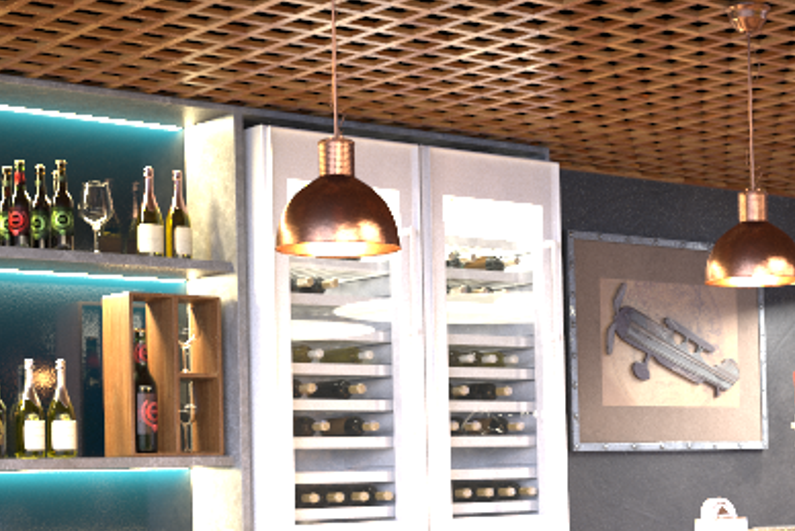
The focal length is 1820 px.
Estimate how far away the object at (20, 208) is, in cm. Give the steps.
Edge pixels: (20, 158), (17, 246)
Real span ≈ 24.6 cm
Span in pixels = √((20 - 17)² + (246 - 158)²) = 88 px
Distance from the camera = focal length × real span / span in pixels = 1820 × 24.6 / 88 = 508.8 cm
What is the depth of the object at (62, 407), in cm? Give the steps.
Edge pixels: (58, 358), (67, 457)
Real span ≈ 28.1 cm
Span in pixels = √((67 - 58)² + (457 - 358)²) = 99 px
Distance from the camera = focal length × real span / span in pixels = 1820 × 28.1 / 99 = 516.6 cm
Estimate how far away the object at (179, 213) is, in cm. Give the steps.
Edge pixels: (179, 169), (178, 257)
Real span ≈ 26.4 cm
Span in pixels = √((179 - 178)² + (257 - 169)²) = 88 px
Distance from the camera = focal length × real span / span in pixels = 1820 × 26.4 / 88 = 546.0 cm
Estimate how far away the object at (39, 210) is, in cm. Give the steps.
Edge pixels: (42, 164), (39, 248)
Real span ≈ 23.9 cm
Span in pixels = √((42 - 39)² + (248 - 164)²) = 84 px
Distance from the camera = focal length × real span / span in pixels = 1820 × 23.9 / 84 = 517.8 cm
